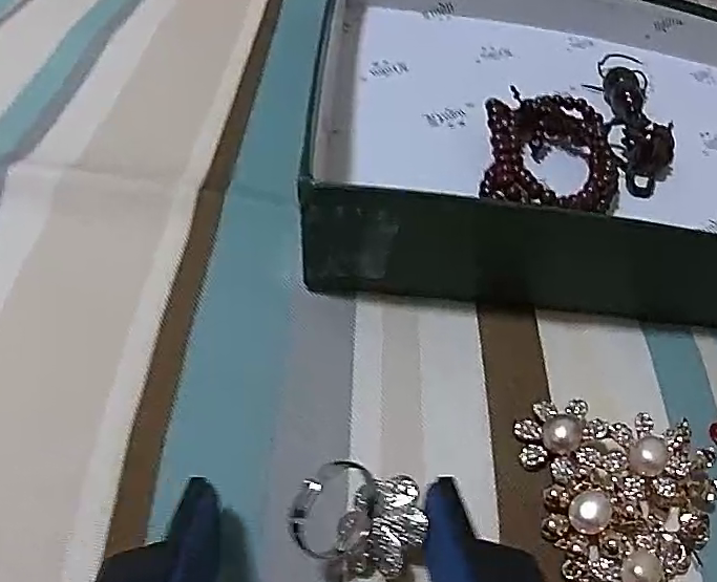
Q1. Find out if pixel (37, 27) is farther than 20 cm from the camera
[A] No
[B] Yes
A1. [B] Yes

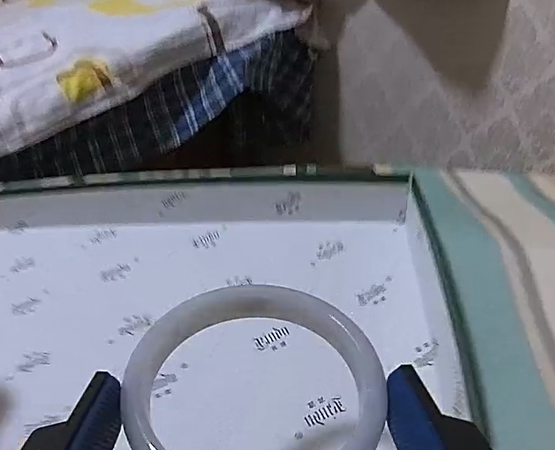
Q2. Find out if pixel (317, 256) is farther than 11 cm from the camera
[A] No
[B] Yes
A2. [B] Yes

